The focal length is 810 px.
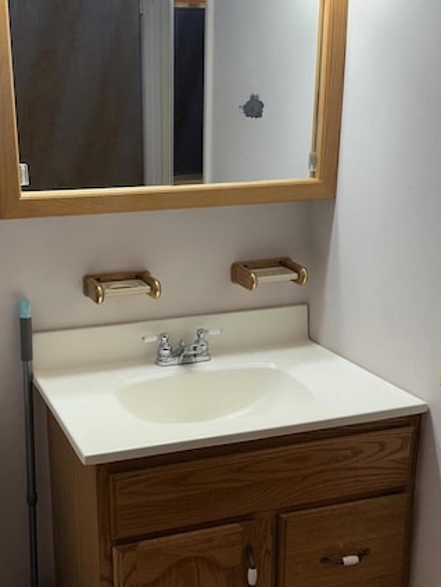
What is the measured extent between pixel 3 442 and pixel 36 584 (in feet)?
1.27

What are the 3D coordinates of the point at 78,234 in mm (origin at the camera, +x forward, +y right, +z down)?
(1996, -351, -144)

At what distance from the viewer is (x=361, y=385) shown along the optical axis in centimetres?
191

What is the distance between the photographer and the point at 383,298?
6.34 feet

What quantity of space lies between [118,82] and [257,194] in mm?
425

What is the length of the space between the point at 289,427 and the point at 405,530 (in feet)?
1.44

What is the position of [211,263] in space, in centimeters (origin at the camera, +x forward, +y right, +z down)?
(215, -3, -8)

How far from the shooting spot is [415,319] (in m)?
1.82

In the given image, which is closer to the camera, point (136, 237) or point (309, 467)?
point (309, 467)

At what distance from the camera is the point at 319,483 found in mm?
1757

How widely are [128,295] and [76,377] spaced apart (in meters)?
0.24

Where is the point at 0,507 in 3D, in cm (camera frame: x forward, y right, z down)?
(206, -58, 56)

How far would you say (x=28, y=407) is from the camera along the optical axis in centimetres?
194

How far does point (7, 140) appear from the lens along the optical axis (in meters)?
1.74

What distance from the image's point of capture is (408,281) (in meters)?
1.84

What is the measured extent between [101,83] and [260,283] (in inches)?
25.5

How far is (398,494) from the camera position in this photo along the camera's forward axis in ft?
6.05

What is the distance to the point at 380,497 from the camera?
1.83 meters

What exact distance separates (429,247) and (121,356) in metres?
0.80
